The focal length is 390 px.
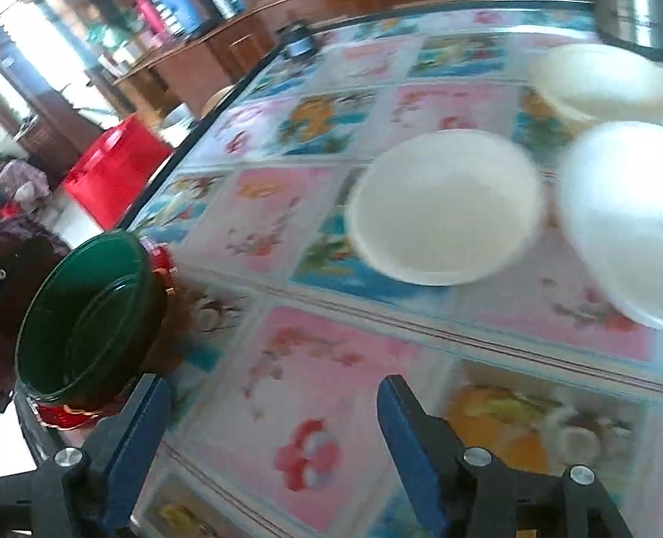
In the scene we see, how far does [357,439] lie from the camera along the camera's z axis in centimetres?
20.9

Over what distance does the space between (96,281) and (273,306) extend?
20.8 centimetres

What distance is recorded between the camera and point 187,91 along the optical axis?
1.621 metres

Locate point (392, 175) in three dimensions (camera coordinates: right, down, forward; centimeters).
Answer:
(4.5, -6.7, 27.4)

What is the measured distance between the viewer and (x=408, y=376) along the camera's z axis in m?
0.223

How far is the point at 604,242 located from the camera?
0.633ft

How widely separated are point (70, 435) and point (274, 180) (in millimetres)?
338

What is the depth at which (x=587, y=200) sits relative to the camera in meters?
0.197

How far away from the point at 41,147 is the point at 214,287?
4493mm

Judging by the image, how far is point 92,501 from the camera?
5.8 centimetres

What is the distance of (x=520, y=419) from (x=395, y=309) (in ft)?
0.360

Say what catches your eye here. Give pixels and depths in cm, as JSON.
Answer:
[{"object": "bowls", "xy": [443, 210], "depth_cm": 26.8}, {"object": "green plate", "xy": [86, 322], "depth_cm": 34.4}]

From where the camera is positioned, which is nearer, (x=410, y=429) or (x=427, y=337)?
(x=410, y=429)

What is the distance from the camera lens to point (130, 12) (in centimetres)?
161.2

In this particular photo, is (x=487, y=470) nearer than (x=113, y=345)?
Yes

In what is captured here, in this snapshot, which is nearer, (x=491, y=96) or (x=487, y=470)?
(x=487, y=470)

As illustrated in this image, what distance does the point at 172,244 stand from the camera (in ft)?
1.333

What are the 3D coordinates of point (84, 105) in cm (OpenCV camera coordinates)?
(-250.7, -176.5, 317.6)
